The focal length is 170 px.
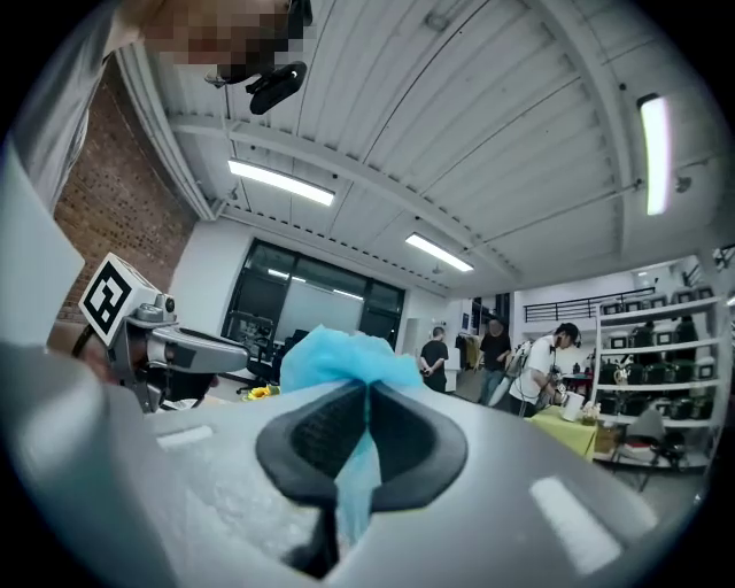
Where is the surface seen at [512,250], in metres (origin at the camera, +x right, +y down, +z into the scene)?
(2.298, -0.685, 2.269)

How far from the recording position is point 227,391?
75.17 inches

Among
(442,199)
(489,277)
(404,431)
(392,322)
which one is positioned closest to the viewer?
(404,431)

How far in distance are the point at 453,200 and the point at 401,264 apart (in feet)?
6.888

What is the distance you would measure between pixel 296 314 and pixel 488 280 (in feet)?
13.889

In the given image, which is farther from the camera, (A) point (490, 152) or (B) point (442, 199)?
(B) point (442, 199)

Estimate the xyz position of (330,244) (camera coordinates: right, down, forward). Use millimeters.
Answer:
(-791, -991, 3338)

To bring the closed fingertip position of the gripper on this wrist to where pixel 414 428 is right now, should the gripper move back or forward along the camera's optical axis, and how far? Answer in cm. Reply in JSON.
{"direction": "back", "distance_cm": 4.5}

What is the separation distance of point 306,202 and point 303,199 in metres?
0.071

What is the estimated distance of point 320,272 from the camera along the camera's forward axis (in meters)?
3.680

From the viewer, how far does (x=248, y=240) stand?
2791 mm

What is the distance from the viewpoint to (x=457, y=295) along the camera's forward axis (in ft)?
14.033

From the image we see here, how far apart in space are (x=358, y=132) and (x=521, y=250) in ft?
9.175

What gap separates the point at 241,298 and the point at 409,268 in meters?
3.569

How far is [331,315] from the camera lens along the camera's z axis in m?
3.616

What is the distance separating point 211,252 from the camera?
243.2 cm

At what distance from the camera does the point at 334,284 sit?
3.781 m

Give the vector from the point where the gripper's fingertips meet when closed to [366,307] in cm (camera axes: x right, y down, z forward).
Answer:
(-5.7, 26.3, 383.5)

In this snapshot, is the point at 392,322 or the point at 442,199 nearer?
the point at 442,199

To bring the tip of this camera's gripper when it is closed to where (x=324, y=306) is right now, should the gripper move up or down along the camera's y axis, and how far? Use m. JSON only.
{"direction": "down", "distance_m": 0.215}

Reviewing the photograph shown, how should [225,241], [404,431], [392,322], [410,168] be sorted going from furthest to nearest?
[392,322] → [225,241] → [410,168] → [404,431]

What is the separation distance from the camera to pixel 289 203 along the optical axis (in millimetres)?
2379

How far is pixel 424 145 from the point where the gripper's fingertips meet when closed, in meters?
1.846

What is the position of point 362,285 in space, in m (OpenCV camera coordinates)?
(-0.174, -0.191, 4.065)

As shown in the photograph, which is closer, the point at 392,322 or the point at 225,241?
the point at 225,241

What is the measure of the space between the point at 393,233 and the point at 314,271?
188.9cm

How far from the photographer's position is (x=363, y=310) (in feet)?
12.790
